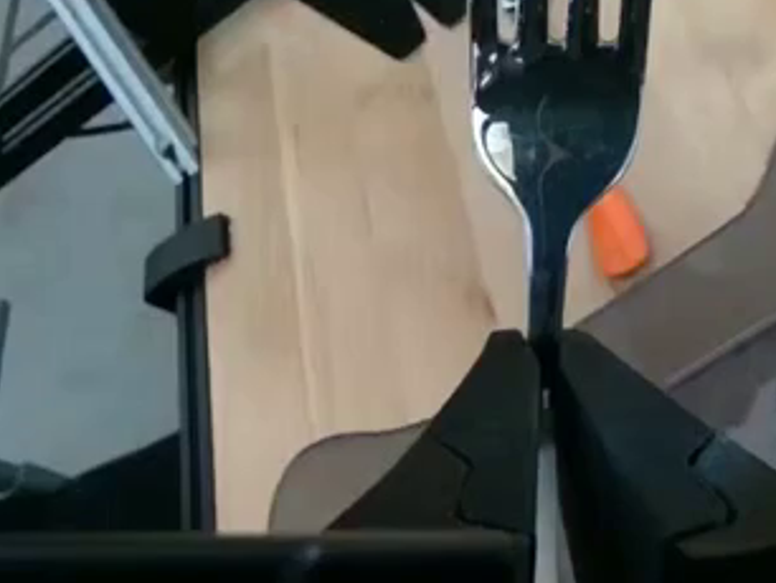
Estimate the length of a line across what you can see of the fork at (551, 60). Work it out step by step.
Physical size ~ 2.3 cm
Edge pixels: (472, 60), (645, 60)
Apparent size = 645 - 472 = 173 px
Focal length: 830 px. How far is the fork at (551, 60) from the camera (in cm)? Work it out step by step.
Depth = focal length * physical size / apparent size = 830 * 2.3 / 173 = 11.0 cm
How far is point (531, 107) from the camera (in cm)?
10.7
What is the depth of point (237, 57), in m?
0.488
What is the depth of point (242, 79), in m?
0.477
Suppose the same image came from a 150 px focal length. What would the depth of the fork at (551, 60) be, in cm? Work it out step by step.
Depth = focal length * physical size / apparent size = 150 * 2.3 / 173 = 2.0 cm
